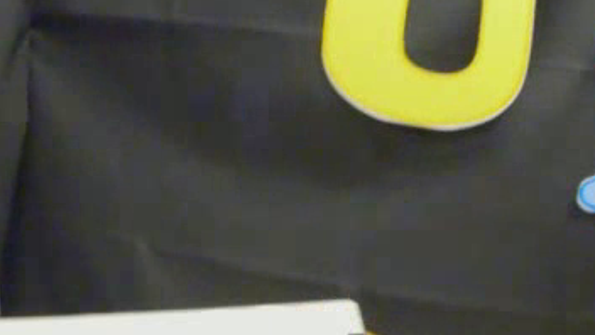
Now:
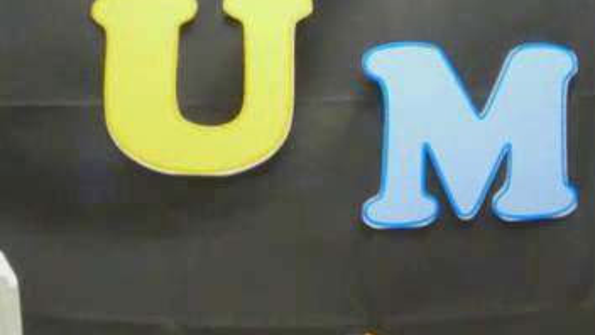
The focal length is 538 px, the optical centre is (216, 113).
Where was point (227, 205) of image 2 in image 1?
[435, 165]
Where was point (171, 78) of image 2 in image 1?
[400, 16]
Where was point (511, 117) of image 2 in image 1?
out of view
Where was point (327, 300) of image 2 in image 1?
[518, 283]
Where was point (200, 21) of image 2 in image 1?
out of view
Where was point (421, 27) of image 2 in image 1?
out of view
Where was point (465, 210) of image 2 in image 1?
out of view
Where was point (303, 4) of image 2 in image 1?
out of view
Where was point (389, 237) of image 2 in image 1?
out of view
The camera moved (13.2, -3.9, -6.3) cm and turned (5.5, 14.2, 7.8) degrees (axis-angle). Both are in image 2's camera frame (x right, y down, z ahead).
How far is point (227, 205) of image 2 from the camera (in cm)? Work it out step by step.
Match in image 1: (435, 165)
Lens distortion: too large to triangulate
Depth by eye ≈ 81.6 cm
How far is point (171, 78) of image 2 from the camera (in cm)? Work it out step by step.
Match in image 1: (400, 16)
Lens distortion: too large to triangulate
Depth by eye ≈ 85.0 cm
